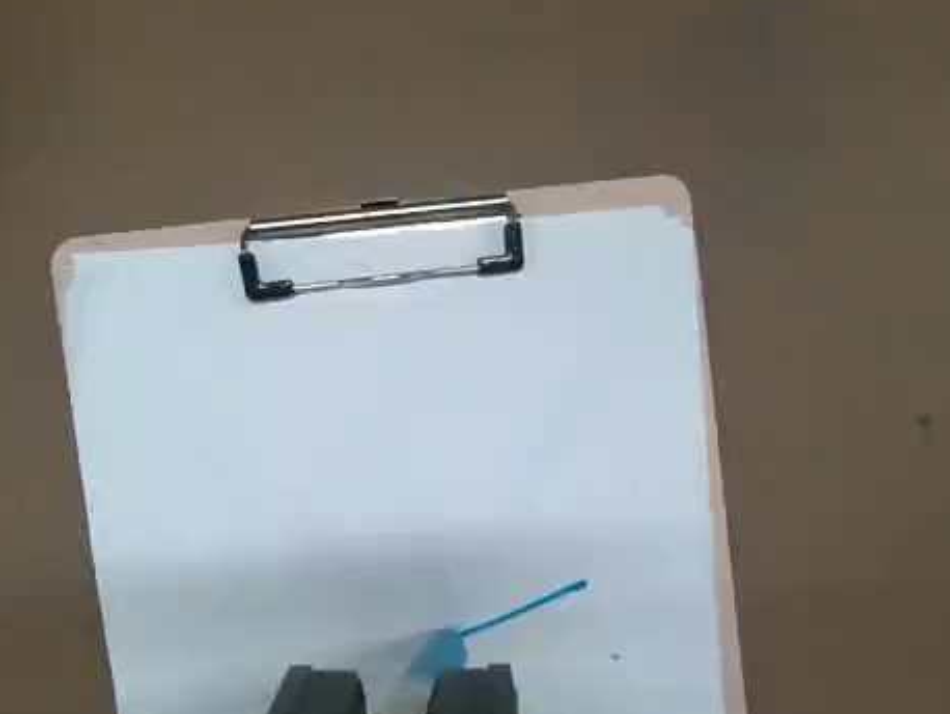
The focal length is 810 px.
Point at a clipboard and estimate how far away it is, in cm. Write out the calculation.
Location: (368, 424)
Edge pixels: (93, 562), (722, 496)
Size in pixels = √((722 − 93)² + (562 − 496)²) = 632 px
Physical size ≈ 22.1 cm
Depth = focal length × physical size ÷ size in pixels = 810 × 22.1 ÷ 632 = 28.3 cm
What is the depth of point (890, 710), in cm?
30.3
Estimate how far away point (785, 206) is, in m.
0.29
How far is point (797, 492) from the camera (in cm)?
29.7
